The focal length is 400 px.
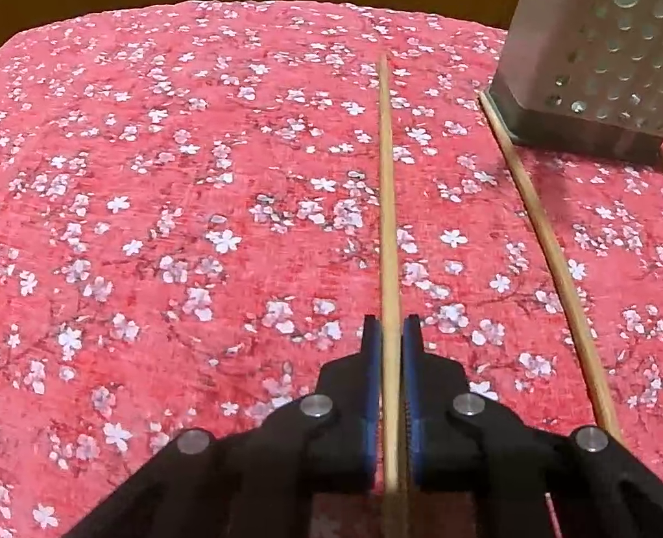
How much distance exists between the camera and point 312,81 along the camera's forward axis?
0.710 feet

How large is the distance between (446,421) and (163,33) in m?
0.317

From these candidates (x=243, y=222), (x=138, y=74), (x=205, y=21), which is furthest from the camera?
(x=205, y=21)

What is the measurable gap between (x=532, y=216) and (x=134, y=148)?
19.7 cm

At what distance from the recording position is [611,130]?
0.601 ft

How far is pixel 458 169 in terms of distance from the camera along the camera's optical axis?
0.181 m

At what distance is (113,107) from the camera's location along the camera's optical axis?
0.650 feet

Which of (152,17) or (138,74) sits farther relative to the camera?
(152,17)

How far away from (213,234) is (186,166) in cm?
4.4

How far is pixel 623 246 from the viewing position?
158 millimetres

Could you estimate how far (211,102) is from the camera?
20.1cm

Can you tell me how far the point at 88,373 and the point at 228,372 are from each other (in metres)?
0.053

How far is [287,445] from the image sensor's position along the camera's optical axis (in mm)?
71

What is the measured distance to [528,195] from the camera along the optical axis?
0.169 meters

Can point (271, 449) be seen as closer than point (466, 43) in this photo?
Yes

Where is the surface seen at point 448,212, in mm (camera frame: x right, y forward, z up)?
(50, 165, 24)

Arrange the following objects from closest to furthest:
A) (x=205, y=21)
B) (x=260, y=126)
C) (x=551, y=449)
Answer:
1. (x=551, y=449)
2. (x=260, y=126)
3. (x=205, y=21)

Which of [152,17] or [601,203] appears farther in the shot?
[152,17]

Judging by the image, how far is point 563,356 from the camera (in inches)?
5.07

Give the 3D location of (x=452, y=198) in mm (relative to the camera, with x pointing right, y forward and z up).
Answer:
(54, 170, 31)

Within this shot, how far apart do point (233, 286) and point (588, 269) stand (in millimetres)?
149

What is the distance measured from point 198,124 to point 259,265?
3.79 inches

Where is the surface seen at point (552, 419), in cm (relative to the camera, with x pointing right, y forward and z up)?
(7.4, 11.5, -5.4)
